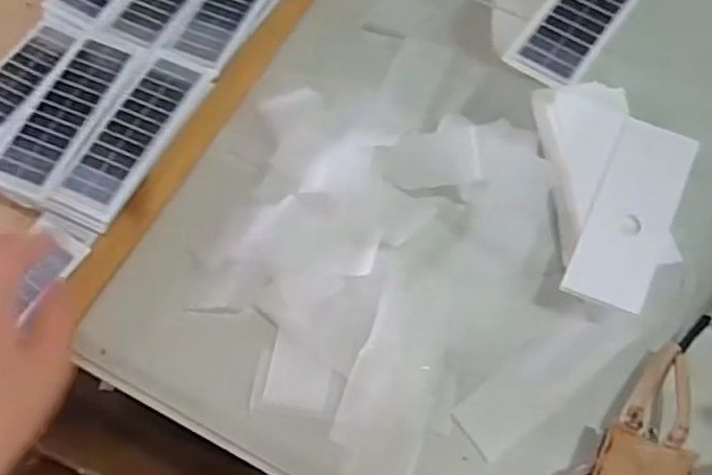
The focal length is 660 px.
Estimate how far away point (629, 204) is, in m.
0.446
